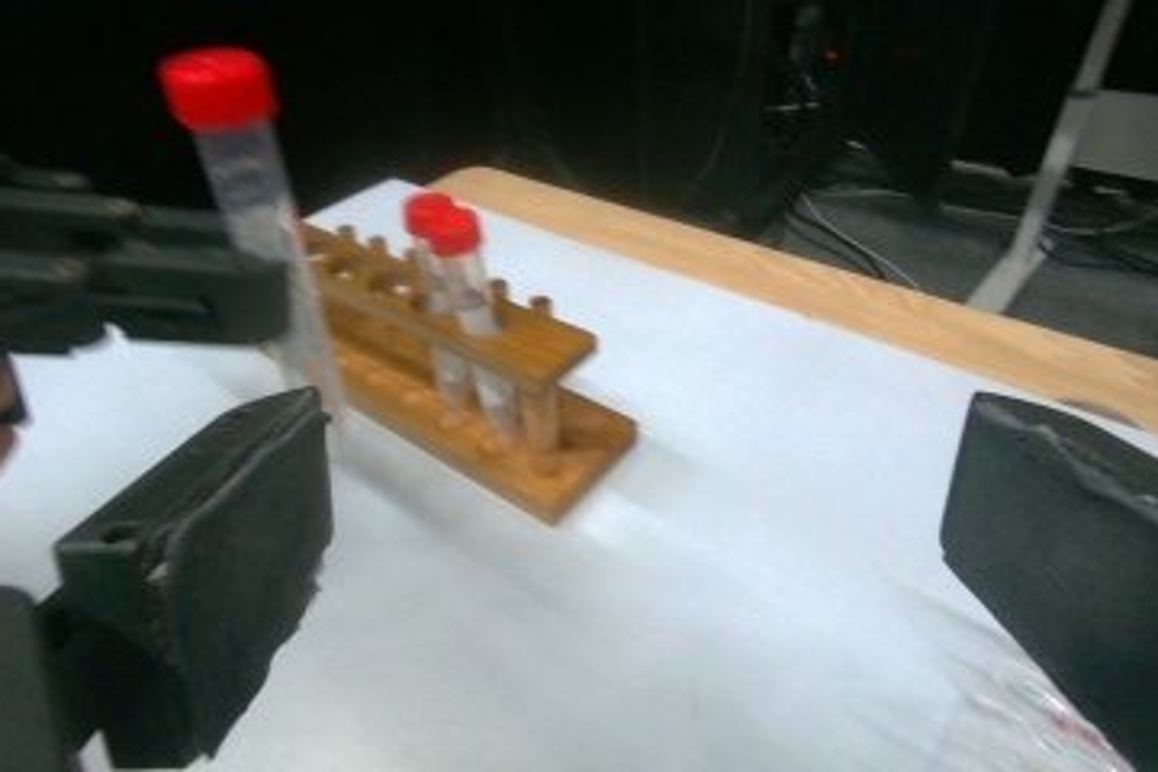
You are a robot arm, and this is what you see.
- the red cap at pixel [217, 82] width (real): 0.022 meters
- the red cap at pixel [217, 82] camera range: 0.150 meters
